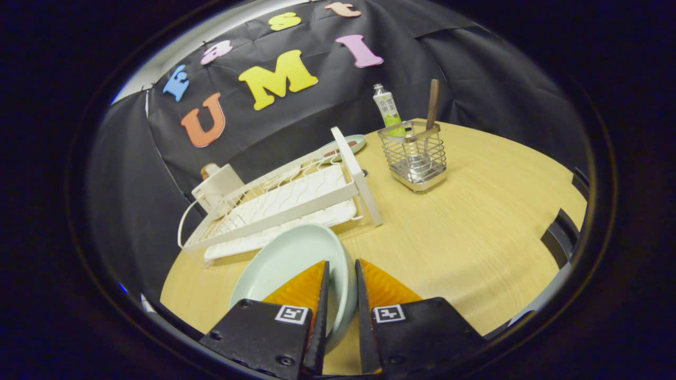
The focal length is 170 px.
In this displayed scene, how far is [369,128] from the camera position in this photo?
792 millimetres

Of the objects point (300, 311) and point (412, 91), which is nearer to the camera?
point (300, 311)

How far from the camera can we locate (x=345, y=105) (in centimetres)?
72.2

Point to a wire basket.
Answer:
[416,158]

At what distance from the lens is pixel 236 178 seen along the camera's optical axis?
2.050 ft

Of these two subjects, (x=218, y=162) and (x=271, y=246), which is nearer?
(x=271, y=246)

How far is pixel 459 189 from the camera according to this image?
222 millimetres

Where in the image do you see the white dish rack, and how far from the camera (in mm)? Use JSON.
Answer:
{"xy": [285, 203], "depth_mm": 380}

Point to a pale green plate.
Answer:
[287,264]

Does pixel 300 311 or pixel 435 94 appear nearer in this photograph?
pixel 300 311

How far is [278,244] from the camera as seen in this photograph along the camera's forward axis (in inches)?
8.86

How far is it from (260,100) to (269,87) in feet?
0.277

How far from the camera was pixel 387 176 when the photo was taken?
13.59 inches

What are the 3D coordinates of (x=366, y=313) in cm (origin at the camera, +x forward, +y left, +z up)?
(6.3, -1.2, -6.8)

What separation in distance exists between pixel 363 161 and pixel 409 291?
424 mm

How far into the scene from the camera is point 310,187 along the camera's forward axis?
399 mm

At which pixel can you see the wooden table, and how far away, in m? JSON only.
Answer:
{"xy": [465, 232], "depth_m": 0.158}

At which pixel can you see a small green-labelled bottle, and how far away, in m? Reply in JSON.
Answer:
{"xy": [387, 108], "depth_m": 0.444}

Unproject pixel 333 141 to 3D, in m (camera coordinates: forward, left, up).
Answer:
(0.795, 0.045, 0.292)

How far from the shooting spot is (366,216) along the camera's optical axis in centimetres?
25.6

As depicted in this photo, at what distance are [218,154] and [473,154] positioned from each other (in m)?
1.070

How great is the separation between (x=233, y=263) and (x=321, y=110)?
786mm
